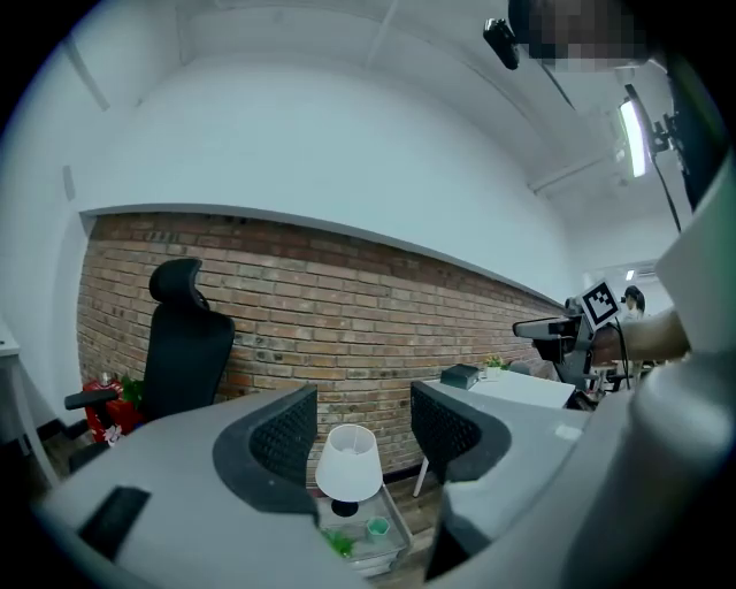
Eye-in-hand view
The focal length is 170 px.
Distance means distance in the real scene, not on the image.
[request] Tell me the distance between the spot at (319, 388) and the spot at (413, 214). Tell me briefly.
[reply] The spot at (319, 388) and the spot at (413, 214) are 95.2cm apart.
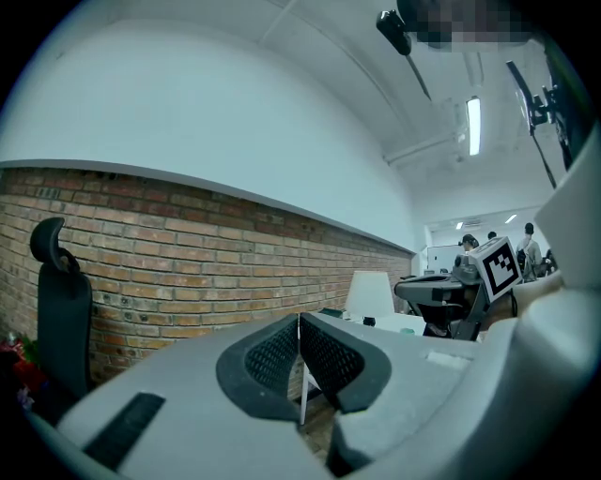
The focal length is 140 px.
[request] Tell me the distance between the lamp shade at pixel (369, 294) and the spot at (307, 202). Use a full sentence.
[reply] The lamp shade at pixel (369, 294) and the spot at (307, 202) are 55.8cm apart.
